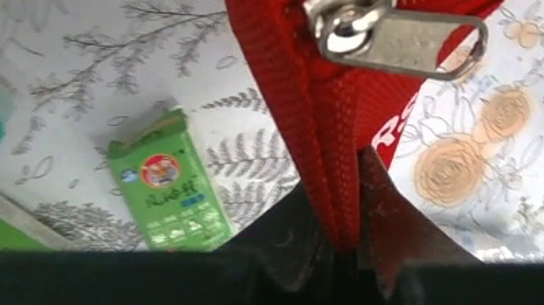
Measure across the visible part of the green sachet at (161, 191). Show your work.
Physical size ≈ 3.4 cm
Edges: (128, 205), (205, 174)
Apparent size = √((205 − 128)² + (205 − 174)²) = 83 px
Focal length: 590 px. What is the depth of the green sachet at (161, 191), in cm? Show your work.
Distance = focal length × physical size ÷ apparent size = 590 × 3.4 ÷ 83 = 24.2 cm
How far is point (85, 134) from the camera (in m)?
0.247
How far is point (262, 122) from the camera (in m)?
0.268
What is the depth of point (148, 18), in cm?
24.0
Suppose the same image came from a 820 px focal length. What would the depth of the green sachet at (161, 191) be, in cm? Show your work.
Distance = focal length × physical size ÷ apparent size = 820 × 3.4 ÷ 83 = 33.6 cm
